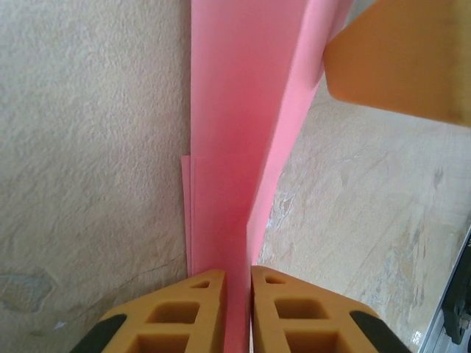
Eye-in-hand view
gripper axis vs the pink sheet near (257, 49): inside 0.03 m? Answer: no
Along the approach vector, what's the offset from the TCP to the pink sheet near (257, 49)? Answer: 2.5 cm or so.
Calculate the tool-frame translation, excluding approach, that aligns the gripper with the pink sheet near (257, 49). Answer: You'd move 0.7 cm to the right and 6.8 cm up.
